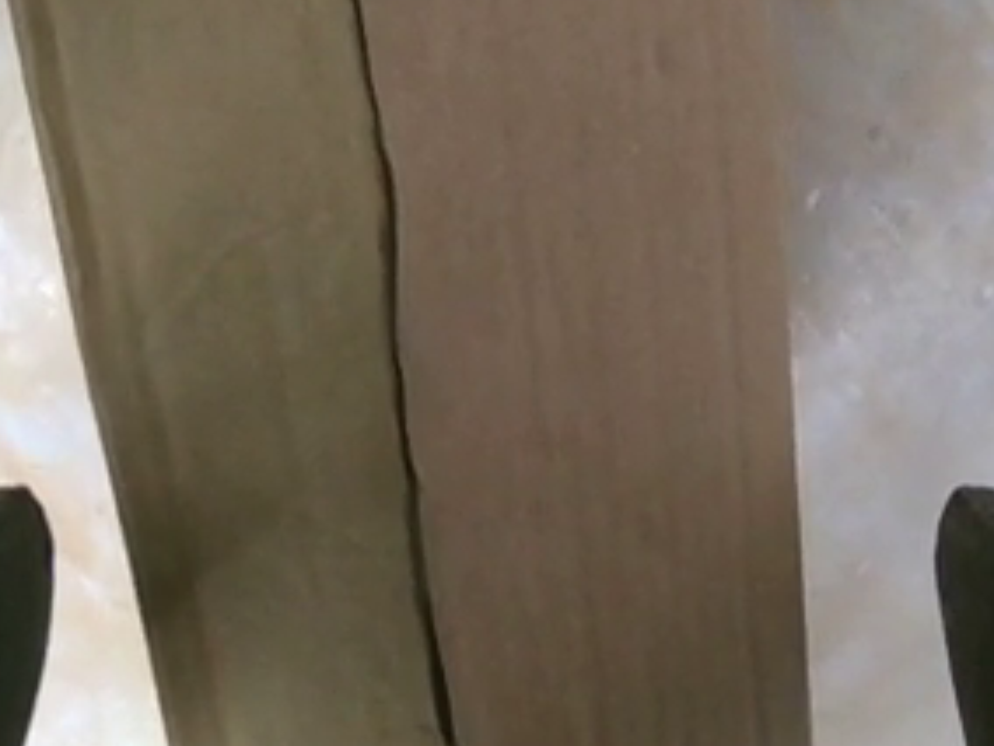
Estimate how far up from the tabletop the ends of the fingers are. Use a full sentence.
To bring its tips level with the tabletop, the hand must descend 0.078 meters.
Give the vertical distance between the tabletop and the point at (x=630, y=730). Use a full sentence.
Relative to the tabletop, the height of the point at (x=630, y=730) is 0.112 meters.
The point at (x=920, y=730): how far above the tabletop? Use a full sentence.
Relative to the tabletop, the height of the point at (x=920, y=730) is 0.000 meters.
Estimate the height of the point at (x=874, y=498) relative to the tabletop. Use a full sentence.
Measured up from the tabletop, the point at (x=874, y=498) is at 0.000 meters.
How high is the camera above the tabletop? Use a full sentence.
The camera is 0.216 meters above the tabletop.
